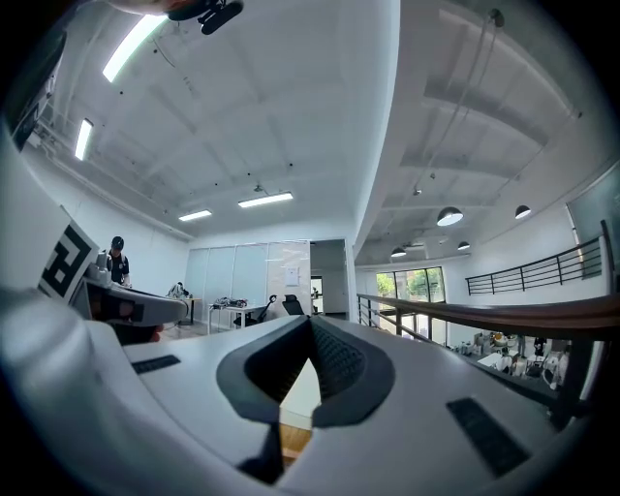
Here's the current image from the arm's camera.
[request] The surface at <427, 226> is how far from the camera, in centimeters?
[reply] 469.1 centimeters
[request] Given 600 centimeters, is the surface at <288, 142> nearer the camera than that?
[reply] Yes
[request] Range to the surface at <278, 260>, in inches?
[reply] 139.7 inches
